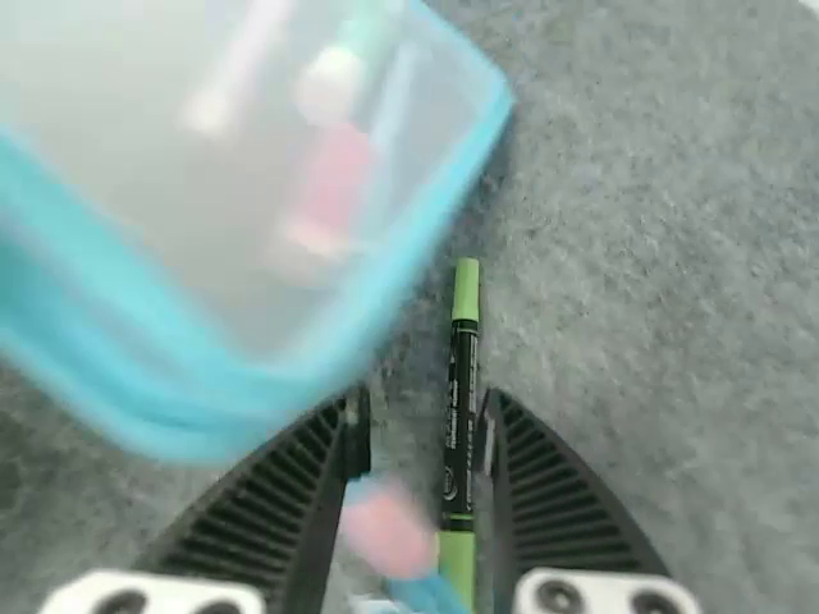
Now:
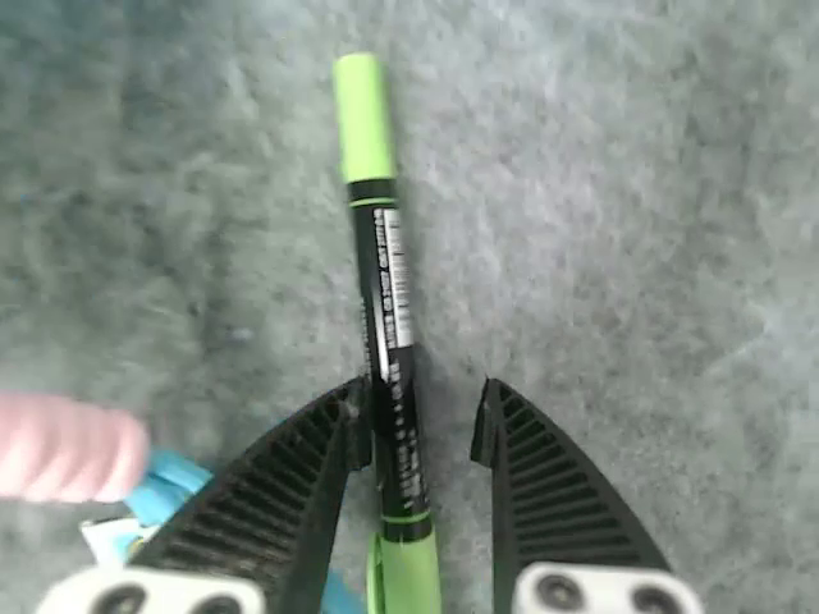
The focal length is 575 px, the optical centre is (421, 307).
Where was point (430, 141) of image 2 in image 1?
[518, 312]
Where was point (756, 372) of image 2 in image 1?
[695, 482]
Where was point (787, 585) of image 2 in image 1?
out of view
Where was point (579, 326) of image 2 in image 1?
[593, 431]
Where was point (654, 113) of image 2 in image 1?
[638, 322]
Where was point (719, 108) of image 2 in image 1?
[673, 326]
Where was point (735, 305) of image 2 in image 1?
[682, 437]
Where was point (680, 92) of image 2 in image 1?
[652, 314]
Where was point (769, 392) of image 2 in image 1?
[703, 495]
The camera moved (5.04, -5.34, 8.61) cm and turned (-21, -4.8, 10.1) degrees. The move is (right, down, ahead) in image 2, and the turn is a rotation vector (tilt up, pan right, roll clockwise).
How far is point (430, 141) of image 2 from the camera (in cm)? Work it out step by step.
Same point in image 1: (518, 312)
Lens distortion: small
With the camera's turn undone = (518, 312) rotated by (21, 4.8, -10.1) degrees = (557, 67)
Disparity in x = 557 − 430 = 127 px
Pixels from centre = 557 − 421 = 136 px
Depth = (focal length × move right − pixels from centre × move ahead) ÷ disparity = (575 × 5.04 − 136 × 8.61) ÷ 127 = (2898 − 1170.96) ÷ 127 = 1727.04 ÷ 127 = 13.6 cm
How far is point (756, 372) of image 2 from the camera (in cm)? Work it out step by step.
Same point in image 1: (695, 482)
Lens distortion: small
With the camera's turn undone = (695, 482) rotated by (21, 4.8, -10.1) degrees = (757, 214)
Disparity in y = 214 − 372 = -158 px
Pixels from centre = 214 − 307 = -93 px
Depth = (focal length × move down − pixels from centre × move ahead) ÷ disparity = (575 × (-5.34) − (-93) × 8.61) ÷ (-158) = (-3070.5 − (-800.73)) ÷ (-158) = -2269.77 ÷ (-158) = 14.4 cm
